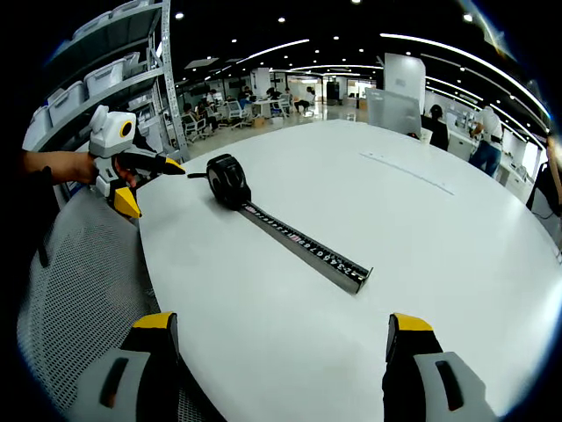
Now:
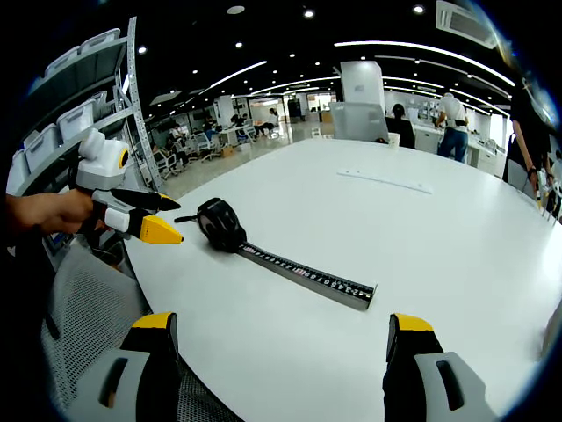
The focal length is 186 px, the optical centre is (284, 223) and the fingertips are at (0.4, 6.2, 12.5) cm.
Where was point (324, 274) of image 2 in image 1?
[319, 245]
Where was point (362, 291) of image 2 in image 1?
[355, 272]
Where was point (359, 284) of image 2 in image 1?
[354, 263]
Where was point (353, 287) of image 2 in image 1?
[347, 264]
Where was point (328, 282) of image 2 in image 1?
[322, 254]
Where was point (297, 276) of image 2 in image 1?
[291, 243]
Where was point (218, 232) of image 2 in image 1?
[222, 187]
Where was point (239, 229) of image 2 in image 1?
[244, 188]
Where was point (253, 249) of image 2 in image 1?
[254, 209]
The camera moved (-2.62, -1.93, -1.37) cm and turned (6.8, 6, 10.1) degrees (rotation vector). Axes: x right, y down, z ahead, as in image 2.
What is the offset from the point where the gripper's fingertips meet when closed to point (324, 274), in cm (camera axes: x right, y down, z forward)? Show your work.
In image 1: (319, 245)
Lens distortion: small
Corrected for the turn = (319, 245) rotated by (-6.8, -6, -10.1) degrees = (305, 262)
Parallax in x = 305 - 324 = -19 px
Pixels from centre = 305 - 284 = 21 px
Depth = (focal length * move right - pixels from centre * move ahead) / parallax = (186 * (-2.62) - 21 * (-1.37)) / (-19) = (-487.32 - (-28.77)) / (-19) = -458.55 / (-19) = 24.1 cm
Right of the camera ≈ 5.4 cm
Down from the camera ≈ 6.9 cm
Offset = (right, down, depth) - fingertips = (5.4, 6.9, 24.1) - (0.4, 6.2, 12.5) = (5.0, 0.7, 11.6) cm
Between the fingers? no
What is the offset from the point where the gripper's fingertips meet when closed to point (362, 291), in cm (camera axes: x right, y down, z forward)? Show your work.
In image 1: (355, 272)
Lens distortion: too large to triangulate
Depth ≈ 19.9 cm
Right of the camera ≈ 9.3 cm
Down from the camera ≈ 8.2 cm
Offset = (right, down, depth) - fingertips = (9.3, 8.2, 19.9) - (0.4, 6.2, 12.5) = (8.9, 2.0, 7.4) cm
Between the fingers? no
